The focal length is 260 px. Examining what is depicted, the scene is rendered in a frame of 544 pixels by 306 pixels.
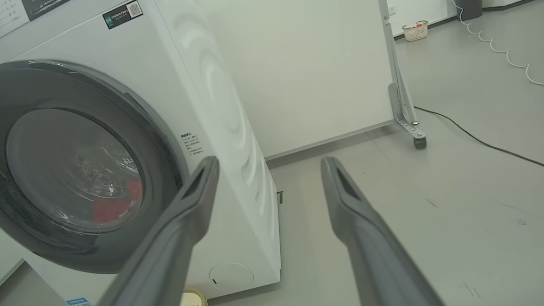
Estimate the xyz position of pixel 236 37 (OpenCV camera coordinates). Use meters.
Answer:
(-0.135, -0.430, 0.975)

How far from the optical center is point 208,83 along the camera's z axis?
1.931 ft

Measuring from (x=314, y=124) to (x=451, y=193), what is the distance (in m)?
0.545

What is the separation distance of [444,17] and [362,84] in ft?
8.404

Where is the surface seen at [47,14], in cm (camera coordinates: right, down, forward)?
(-35.3, -22.0, 38.5)

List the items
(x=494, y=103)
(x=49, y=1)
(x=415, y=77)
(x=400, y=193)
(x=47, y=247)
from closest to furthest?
(x=49, y=1), (x=47, y=247), (x=400, y=193), (x=494, y=103), (x=415, y=77)

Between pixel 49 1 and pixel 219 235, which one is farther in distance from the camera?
pixel 219 235

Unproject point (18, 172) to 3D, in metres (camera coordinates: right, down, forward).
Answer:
(-0.556, 0.042, 0.527)

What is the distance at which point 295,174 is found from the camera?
1.124m

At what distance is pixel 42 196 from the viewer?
0.567 m

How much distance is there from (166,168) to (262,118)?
0.668 metres

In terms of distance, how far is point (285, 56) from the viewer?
997 millimetres

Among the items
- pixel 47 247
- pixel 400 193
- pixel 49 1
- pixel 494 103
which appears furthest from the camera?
pixel 494 103

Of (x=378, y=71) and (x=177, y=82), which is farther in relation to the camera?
(x=378, y=71)

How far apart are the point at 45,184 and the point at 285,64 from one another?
2.742ft

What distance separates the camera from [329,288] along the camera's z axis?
1.958 feet

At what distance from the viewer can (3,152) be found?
0.495 meters

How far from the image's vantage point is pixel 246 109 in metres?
1.082

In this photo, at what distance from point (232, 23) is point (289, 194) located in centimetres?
67.0

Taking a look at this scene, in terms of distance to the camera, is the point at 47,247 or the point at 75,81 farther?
the point at 47,247

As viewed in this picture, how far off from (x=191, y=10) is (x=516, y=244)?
0.884 m

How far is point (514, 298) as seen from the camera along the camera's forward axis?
453 millimetres

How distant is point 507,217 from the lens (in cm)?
60.5
